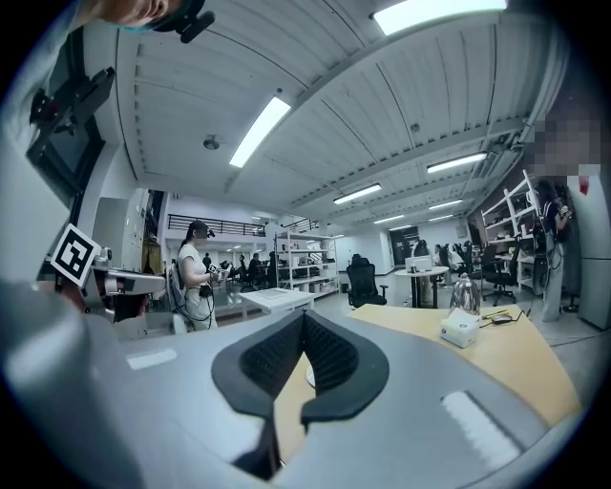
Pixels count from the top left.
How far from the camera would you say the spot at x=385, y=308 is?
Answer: It's about 0.87 m away.
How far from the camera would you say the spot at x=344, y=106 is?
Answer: It's about 1.36 m away.
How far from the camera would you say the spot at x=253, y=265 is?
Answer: It's about 4.60 m away.
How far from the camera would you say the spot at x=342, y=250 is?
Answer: It's about 5.80 m away.
